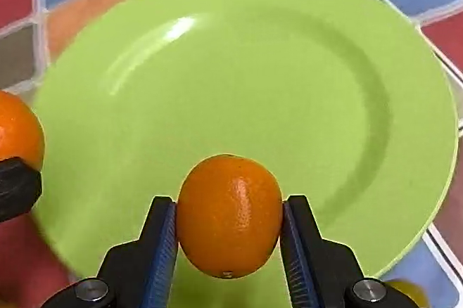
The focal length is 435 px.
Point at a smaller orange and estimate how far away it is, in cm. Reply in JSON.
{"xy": [229, 215], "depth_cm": 10.6}
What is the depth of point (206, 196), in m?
0.11
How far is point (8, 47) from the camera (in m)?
0.29
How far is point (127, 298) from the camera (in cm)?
7.4
